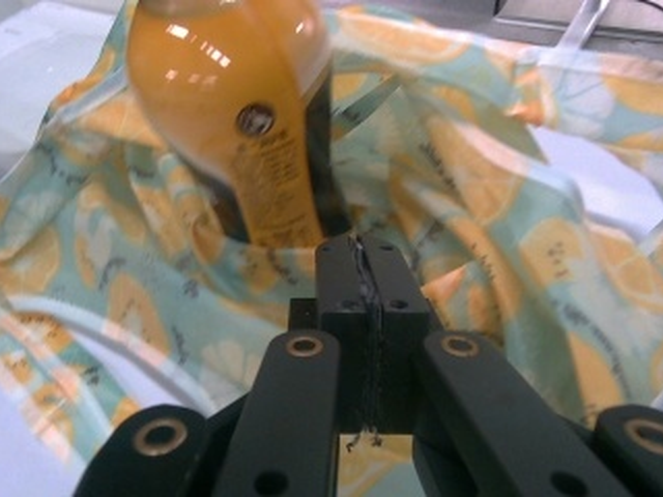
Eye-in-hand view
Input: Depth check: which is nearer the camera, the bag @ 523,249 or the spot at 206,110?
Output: The spot at 206,110
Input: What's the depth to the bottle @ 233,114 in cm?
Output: 11.6 cm
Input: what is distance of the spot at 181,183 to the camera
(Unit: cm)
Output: 19.8 cm
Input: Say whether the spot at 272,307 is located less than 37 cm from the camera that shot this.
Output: Yep
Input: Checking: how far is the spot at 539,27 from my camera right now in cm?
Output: 144.6 cm
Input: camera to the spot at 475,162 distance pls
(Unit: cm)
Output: 17.0 cm
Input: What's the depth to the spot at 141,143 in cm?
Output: 21.2 cm
